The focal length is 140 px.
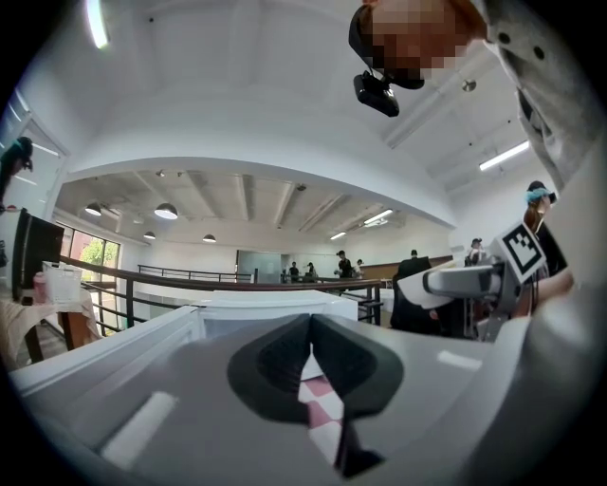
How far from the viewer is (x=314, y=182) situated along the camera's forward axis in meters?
1.603

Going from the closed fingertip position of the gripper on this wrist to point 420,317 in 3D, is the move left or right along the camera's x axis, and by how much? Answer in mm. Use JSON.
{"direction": "right", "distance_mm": 1039}

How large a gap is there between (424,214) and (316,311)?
3.033m

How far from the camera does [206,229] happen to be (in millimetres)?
4586

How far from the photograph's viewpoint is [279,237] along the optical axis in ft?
17.934

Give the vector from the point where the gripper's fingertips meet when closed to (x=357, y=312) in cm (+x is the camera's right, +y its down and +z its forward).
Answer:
(14.6, 15.7, 28.2)

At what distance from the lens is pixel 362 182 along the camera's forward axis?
172.0cm

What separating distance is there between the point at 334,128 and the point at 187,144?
1937 millimetres

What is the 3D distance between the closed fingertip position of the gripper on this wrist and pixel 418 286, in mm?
131

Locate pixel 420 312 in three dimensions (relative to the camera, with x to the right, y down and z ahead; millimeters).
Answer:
(1052, 643, 1026)

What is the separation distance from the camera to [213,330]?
0.293m

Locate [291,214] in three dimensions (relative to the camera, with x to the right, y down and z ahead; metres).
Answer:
(-0.507, -1.034, 5.081)

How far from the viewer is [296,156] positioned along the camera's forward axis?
1.457 metres

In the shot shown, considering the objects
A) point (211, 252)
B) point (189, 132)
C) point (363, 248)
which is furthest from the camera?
point (363, 248)

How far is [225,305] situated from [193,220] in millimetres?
5803

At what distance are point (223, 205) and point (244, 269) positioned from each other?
7.694 feet

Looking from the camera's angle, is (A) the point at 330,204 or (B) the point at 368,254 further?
(B) the point at 368,254

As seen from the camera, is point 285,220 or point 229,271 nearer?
point 229,271

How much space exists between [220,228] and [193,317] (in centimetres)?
541.8

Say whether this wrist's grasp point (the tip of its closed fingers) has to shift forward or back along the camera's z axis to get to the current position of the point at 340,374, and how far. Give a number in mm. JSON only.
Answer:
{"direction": "back", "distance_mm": 41}

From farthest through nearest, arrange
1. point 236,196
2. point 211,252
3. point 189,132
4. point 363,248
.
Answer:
point 363,248 > point 211,252 > point 236,196 > point 189,132

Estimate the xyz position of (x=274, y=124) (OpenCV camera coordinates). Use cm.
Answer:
(-38.4, -145.6, 145.2)

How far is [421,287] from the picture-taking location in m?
0.137

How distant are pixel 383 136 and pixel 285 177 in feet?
7.585

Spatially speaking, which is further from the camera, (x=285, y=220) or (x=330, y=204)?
(x=285, y=220)

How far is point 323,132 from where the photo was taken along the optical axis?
1.696m

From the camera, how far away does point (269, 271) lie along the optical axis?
5.198 meters
